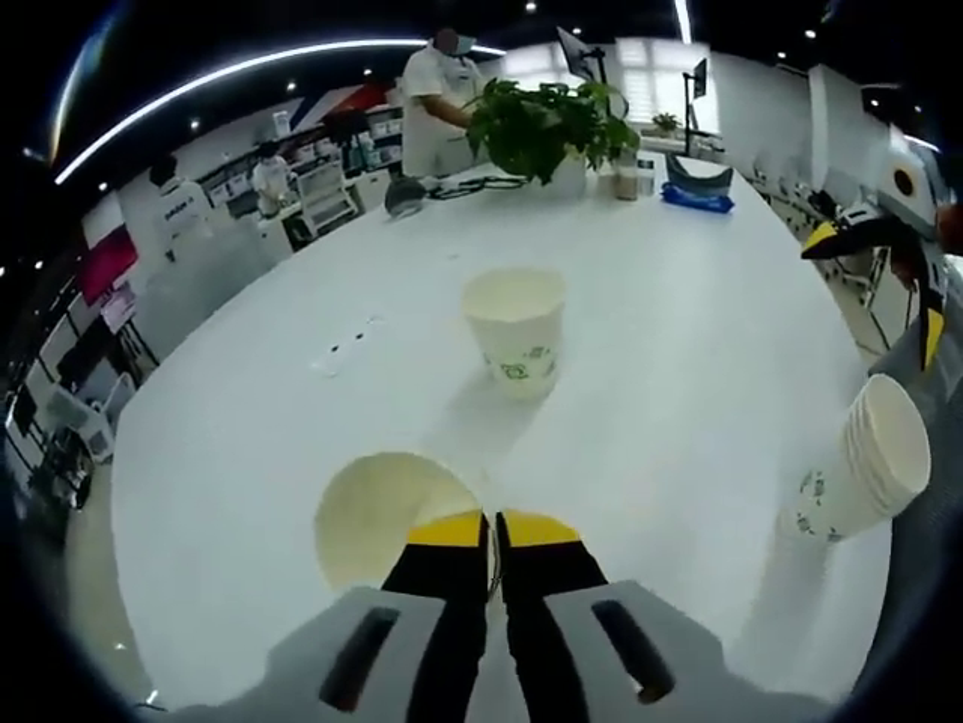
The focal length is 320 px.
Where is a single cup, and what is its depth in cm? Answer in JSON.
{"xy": [518, 327], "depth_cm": 19.2}
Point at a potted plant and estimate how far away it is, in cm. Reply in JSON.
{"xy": [549, 130], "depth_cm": 49.2}
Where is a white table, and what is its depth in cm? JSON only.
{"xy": [271, 437], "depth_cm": 25.7}
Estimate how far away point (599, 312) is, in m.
0.313
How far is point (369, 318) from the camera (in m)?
0.384
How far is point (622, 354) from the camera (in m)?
0.264
